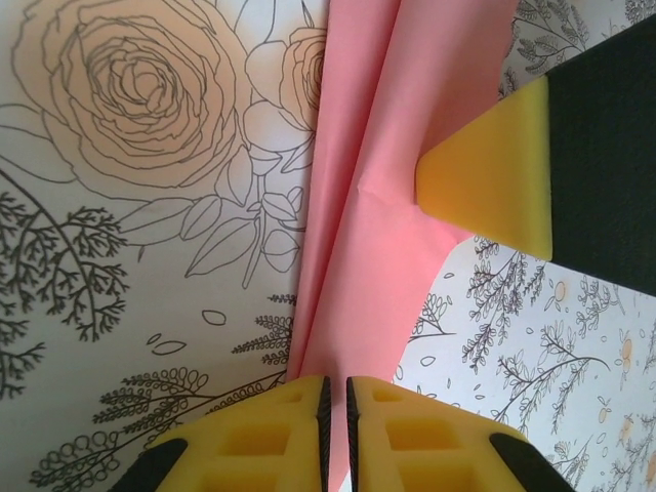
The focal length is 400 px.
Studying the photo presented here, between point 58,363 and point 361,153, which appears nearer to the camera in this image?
point 58,363

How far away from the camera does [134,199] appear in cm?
7.3

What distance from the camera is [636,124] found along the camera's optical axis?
66 millimetres

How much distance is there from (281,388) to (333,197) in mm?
45

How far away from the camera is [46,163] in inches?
2.55

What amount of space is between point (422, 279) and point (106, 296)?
0.270 feet

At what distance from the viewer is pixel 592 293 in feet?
0.633

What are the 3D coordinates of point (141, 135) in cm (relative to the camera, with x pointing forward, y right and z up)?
(7.3, -3.5, 2.0)

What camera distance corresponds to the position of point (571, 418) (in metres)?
0.187

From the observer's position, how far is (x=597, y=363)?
0.660 ft

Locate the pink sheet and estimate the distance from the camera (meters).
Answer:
(384, 154), 0.100 meters

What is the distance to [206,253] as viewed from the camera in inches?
3.20

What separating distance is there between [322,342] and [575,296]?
14.3 cm

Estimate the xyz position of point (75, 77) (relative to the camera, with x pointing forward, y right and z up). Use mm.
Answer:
(66, -43, 28)

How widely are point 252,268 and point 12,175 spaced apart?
4.4 cm

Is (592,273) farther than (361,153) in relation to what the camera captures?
No

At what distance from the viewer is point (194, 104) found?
0.078 metres

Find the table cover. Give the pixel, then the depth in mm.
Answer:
[134, 309], 74 mm
